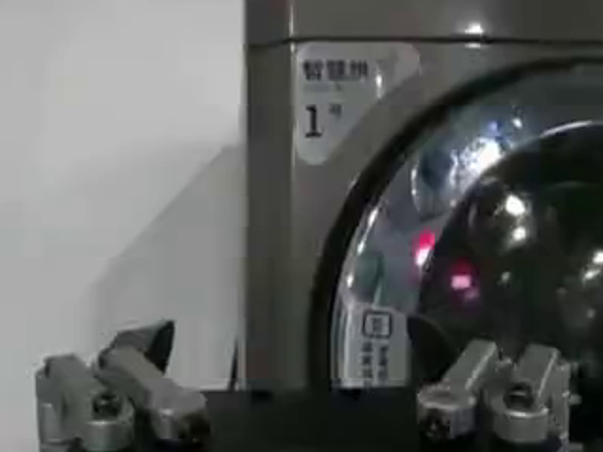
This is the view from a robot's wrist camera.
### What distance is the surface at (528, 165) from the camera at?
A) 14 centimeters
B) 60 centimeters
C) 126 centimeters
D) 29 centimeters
B

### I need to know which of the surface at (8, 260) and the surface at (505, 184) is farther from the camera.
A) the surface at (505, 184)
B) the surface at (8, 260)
B

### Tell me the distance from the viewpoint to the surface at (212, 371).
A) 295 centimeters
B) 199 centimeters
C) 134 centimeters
C

